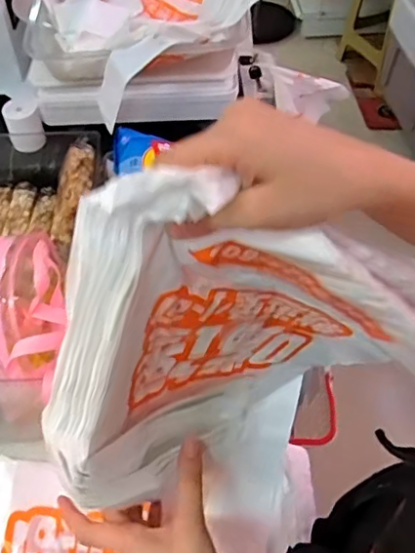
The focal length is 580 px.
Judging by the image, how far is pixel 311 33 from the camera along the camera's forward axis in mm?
2094

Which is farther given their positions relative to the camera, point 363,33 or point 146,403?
point 363,33

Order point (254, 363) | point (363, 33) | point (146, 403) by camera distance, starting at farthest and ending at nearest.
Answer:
point (363, 33) → point (254, 363) → point (146, 403)

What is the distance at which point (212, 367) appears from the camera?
0.47 meters

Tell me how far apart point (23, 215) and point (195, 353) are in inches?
14.44

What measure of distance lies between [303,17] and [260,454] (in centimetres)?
200.2

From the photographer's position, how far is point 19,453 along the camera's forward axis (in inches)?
23.90

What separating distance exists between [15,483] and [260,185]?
396 mm

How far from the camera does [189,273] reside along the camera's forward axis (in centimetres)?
36.6

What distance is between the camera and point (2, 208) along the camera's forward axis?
71.1 centimetres

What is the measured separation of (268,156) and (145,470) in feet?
0.85

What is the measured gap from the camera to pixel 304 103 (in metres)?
1.09

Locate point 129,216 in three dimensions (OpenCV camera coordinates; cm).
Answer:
(-4.1, -3.2, 29.5)

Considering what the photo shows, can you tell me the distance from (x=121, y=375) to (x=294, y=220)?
152 millimetres

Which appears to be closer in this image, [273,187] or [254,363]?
[273,187]

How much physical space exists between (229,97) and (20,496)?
0.49 metres

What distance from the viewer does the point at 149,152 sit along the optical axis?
2.020 feet

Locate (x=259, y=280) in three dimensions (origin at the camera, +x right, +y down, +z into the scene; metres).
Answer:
(0.034, 0.001, 0.389)

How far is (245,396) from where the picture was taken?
49.1cm

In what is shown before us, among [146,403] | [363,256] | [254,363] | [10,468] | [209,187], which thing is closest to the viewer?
[209,187]

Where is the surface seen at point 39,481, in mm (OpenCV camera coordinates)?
(-156, 187, 547)

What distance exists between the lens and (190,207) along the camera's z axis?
0.955ft

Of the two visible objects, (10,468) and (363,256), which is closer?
(363,256)
